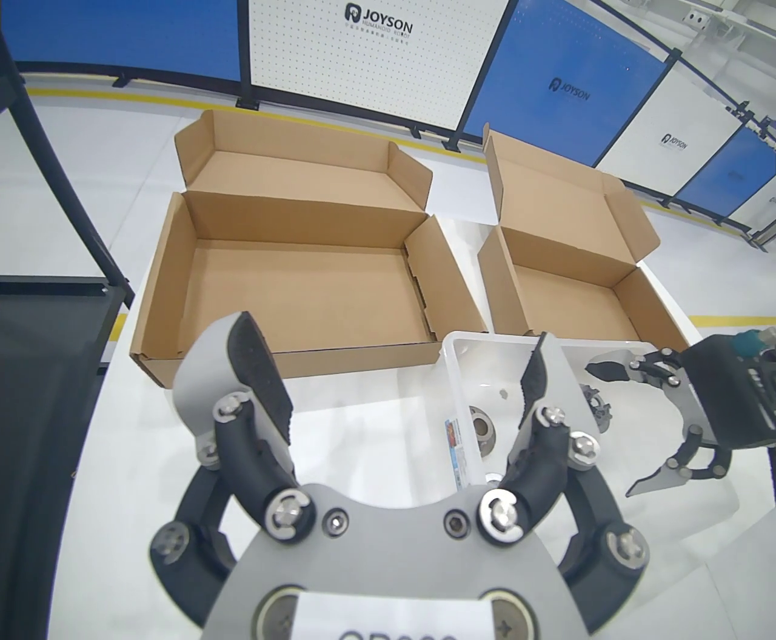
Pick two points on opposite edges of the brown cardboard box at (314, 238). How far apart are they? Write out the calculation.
Real size ≈ 33.0 cm
Endpoints: (156, 251), (440, 228)
Size in pixels = √((440 - 156)² + (251 - 228)²) = 285 px
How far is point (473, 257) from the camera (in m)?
0.506
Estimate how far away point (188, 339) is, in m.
0.295
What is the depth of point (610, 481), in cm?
33.8
